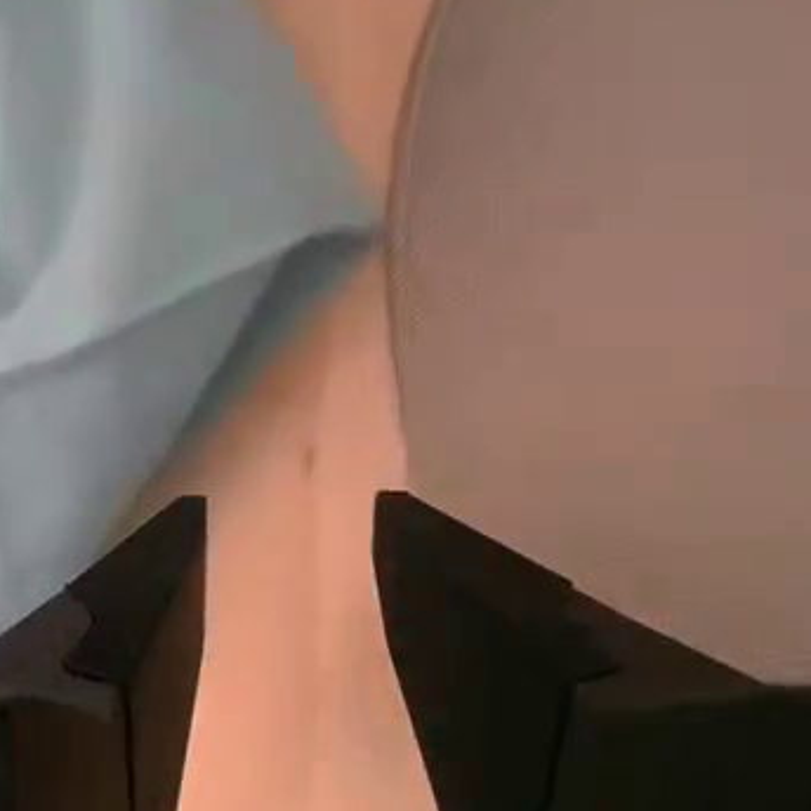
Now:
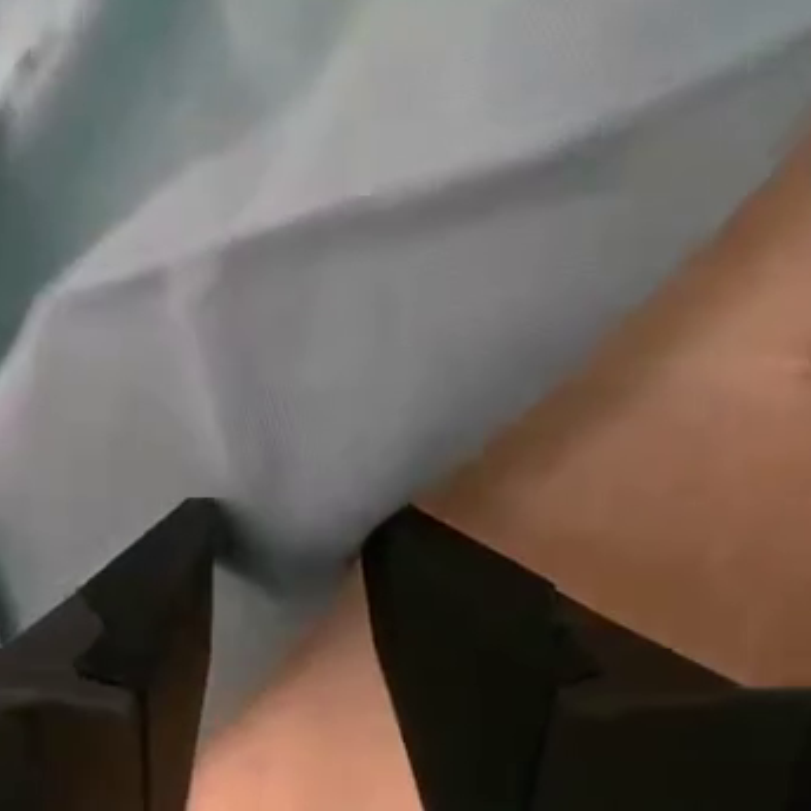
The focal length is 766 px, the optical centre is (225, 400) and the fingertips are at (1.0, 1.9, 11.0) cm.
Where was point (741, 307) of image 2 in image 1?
[275, 429]
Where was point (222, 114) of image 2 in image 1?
out of view
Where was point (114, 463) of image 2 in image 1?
out of view
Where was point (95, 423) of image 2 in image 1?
out of view
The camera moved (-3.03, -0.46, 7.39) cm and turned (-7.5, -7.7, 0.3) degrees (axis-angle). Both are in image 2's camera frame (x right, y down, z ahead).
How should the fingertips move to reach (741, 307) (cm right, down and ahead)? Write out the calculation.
Match in image 1: (275, 429)
Lens distortion: small
With the camera's turn undone = (275, 429) rotated by (7.5, 7.7, -0.3) degrees = (380, 327)
Disparity in x = 380 - 741 = -361 px
Pixels from centre = 380 - 225 = 155 px
Depth = (focal length * move right - pixels from centre * move ahead) / disparity = (766 * (-3.03) - 155 * 7.39) / (-361) = (-2320.98 - 1145.45) / (-361) = -3466.43 / (-361) = 9.6 cm
Right of the camera = (x - centre x) * depth / focal length = (741 - 225) * 9.6 / 766 = 6.5 cm
Down from the camera = (y - centre y) * depth / focal length = (307 - 400) * 9.6 / 766 = -1.2 cm
Offset = (right, down, depth) - fingertips = (6.5, -1.2, 9.6) - (1.0, 1.9, 11.0) = (5.5, -3.1, -1.4) cm
Between the fingers? no
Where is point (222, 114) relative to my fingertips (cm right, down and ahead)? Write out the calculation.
Match in image 1: out of view, so can't triangulate
Depth ≈ 12.8 cm
Right of the camera = (x - centre x) * depth / focal length = (222 - 225) * 12.8 / 766 = -0.1 cm
Down from the camera = (y - centre y) * depth / focal length = (114 - 400) * 12.8 / 766 = -4.8 cm
Offset = (right, down, depth) - fingertips = (-0.1, -4.8, 12.8) - (1.0, 1.9, 11.0) = (-1.1, -6.7, 1.8) cm
Between the fingers? no
